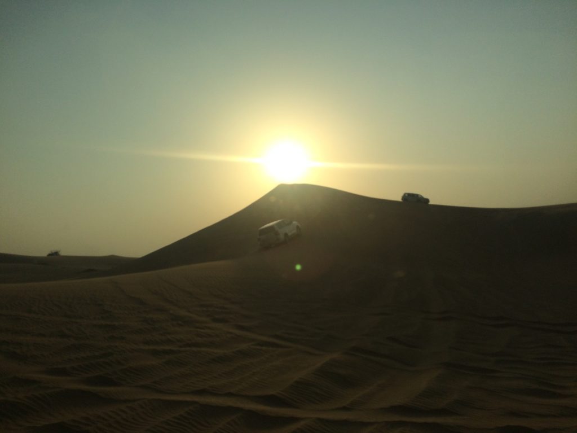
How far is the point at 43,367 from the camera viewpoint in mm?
6584

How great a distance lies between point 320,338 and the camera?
31.1 feet

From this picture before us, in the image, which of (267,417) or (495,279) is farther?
(495,279)

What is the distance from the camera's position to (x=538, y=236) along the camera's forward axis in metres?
27.4

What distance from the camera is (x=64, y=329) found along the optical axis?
8669 mm

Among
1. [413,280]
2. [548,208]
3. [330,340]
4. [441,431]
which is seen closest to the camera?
[441,431]

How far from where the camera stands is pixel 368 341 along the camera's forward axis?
9.27m

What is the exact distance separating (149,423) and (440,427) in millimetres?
3037

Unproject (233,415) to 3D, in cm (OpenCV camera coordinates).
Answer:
(-59, 215, 524)

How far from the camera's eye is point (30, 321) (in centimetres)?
900

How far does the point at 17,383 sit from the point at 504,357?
7.72 metres

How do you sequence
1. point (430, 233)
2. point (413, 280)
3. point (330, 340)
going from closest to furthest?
point (330, 340), point (413, 280), point (430, 233)

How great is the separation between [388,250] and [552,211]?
592 inches

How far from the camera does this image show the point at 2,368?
631 cm

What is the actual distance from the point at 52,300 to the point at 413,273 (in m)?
12.9

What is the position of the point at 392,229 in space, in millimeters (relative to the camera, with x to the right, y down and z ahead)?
(6721, 841, 31176)

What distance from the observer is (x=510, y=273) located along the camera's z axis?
19.8 metres

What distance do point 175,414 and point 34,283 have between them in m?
11.9

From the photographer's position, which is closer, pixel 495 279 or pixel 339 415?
pixel 339 415

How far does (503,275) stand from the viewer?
63.8 feet

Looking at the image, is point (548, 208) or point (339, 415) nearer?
point (339, 415)

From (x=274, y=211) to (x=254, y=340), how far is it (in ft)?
105

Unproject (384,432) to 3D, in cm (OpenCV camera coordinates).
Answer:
(98, 219, 491)
